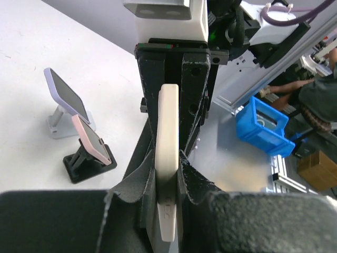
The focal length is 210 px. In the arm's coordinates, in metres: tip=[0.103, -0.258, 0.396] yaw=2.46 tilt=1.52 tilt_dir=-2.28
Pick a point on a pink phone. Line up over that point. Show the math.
Pink phone: pixel (90, 140)
Where the gripper would land: (82, 234)
Error right in the image ~ -0.041 m (measured in the arm's xy plane; from this camera angle, the point appears right of the landing spot)
Error up in the image ~ 0.119 m
Image right, in the arm's axes = (cos(yaw), sin(yaw)) = (cos(2.46), sin(2.46)) = (-0.777, 0.630)
Image up, in the arm's axes = (-sin(yaw), cos(yaw)) = (-0.630, -0.777)
Move = error right * image right + error up * image up = -0.041 * (-0.777, 0.630) + 0.119 * (-0.630, -0.777) = (-0.043, -0.118) m
New position = tip + move = (0.103, -0.258) + (-0.043, -0.118) = (0.060, -0.376) m
Length of the move = sqrt((-0.043)**2 + (-0.118)**2) = 0.126 m
Lined up to begin with (within 0.02 m)? 0.126 >= 0.02, so no
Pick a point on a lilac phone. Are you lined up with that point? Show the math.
Lilac phone: pixel (66, 96)
Where the gripper would land: (82, 234)
Error right in the image ~ -0.106 m
Error up in the image ~ 0.213 m
Image right, in the arm's axes = (cos(yaw), sin(yaw)) = (cos(2.46), sin(2.46)) = (-0.777, 0.630)
Image up, in the arm's axes = (-sin(yaw), cos(yaw)) = (-0.630, -0.777)
Move = error right * image right + error up * image up = -0.106 * (-0.777, 0.630) + 0.213 * (-0.630, -0.777) = (-0.052, -0.232) m
New position = tip + move = (0.103, -0.258) + (-0.052, -0.232) = (0.051, -0.490) m
Length of the move = sqrt((-0.052)**2 + (-0.232)**2) = 0.238 m
Lined up (within 0.02 m)? 0.238 >= 0.02, so no
